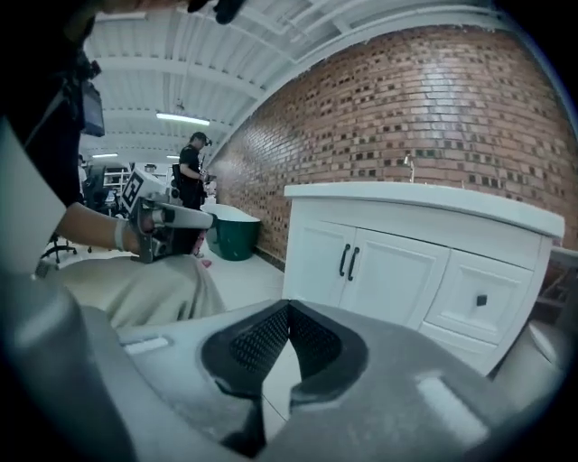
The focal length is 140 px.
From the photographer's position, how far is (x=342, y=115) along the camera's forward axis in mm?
870

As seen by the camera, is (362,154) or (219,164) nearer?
(362,154)

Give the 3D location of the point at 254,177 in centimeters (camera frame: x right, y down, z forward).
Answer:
(-54.0, -79.4, 192.1)

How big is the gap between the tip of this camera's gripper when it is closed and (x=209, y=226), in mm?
153

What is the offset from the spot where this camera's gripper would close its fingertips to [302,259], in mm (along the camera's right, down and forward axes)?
(67, 85, 529)

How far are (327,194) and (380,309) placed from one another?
443mm

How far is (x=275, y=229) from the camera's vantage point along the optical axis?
1566 mm

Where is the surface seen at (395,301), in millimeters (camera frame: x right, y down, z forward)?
(329, 225, 337)

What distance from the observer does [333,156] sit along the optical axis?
3.201 ft

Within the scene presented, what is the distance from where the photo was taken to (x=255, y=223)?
1.708 meters

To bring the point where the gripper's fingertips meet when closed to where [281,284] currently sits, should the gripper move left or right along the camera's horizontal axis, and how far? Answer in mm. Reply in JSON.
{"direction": "left", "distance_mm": 80}

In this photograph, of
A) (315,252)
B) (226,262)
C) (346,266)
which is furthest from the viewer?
(226,262)

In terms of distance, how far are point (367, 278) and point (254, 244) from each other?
5.295 feet

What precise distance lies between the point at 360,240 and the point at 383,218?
0.339 ft

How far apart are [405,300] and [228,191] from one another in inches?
123.63

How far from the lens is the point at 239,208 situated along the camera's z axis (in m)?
2.342

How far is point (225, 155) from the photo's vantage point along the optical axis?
3.067 metres

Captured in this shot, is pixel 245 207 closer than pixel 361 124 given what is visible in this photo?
No

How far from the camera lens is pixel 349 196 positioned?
1.353 feet

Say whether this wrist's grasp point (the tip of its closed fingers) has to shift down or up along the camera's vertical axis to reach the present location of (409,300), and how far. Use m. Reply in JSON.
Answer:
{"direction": "down", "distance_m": 0.156}

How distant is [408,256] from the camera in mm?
316

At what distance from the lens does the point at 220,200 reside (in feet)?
10.626

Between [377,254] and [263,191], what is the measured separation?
1607 mm

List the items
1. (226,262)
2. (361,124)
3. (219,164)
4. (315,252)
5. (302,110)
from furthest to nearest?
1. (219,164)
2. (226,262)
3. (302,110)
4. (361,124)
5. (315,252)

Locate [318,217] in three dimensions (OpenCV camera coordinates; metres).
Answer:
(0.117, -0.056, 0.562)

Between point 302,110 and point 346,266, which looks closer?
point 346,266

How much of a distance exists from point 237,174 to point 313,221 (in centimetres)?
238.9
